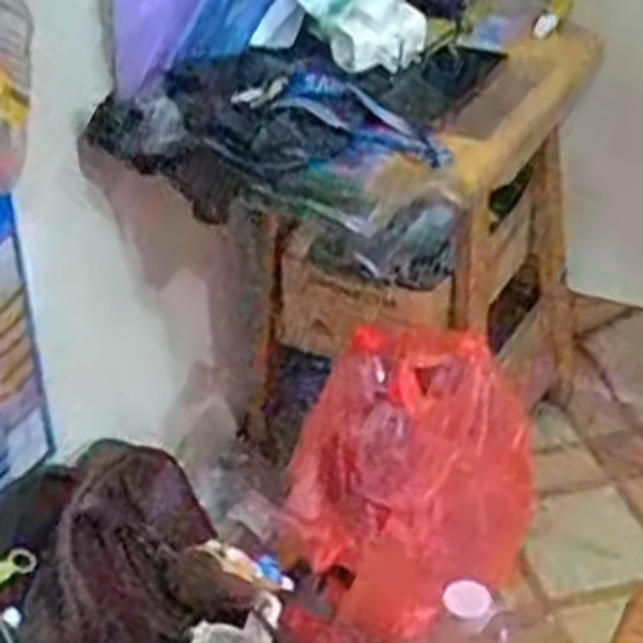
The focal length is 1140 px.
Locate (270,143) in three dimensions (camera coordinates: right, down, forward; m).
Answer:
(-0.047, -0.162, 1.035)

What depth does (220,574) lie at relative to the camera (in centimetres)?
113.7

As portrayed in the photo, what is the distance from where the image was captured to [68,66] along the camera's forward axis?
41.34 inches

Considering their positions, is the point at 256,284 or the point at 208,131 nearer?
the point at 208,131

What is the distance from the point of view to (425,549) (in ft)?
3.876

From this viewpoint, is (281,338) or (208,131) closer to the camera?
(208,131)

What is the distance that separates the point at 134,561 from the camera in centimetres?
110.8

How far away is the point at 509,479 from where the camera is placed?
4.105 ft

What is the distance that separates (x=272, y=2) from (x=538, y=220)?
0.423 metres

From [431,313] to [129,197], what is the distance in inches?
13.12

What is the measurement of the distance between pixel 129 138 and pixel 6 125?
26.2 centimetres

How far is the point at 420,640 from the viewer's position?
3.901 ft

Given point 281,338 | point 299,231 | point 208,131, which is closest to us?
point 208,131

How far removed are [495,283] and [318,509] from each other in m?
0.376

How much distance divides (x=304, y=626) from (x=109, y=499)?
0.269 metres

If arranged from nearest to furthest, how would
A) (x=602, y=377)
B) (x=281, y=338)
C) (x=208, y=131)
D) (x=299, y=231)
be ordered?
(x=208, y=131) < (x=299, y=231) < (x=281, y=338) < (x=602, y=377)

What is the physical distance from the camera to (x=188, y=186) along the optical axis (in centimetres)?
109.8

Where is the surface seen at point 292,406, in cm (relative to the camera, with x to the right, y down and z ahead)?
(-3.5, 10.0, 134.5)

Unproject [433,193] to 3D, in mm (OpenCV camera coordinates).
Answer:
(102, -117, 1047)

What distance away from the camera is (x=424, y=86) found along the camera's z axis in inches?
46.67

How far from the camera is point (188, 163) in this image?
42.22 inches

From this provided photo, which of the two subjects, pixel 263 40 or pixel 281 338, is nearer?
pixel 263 40

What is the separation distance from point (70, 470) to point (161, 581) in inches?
6.02
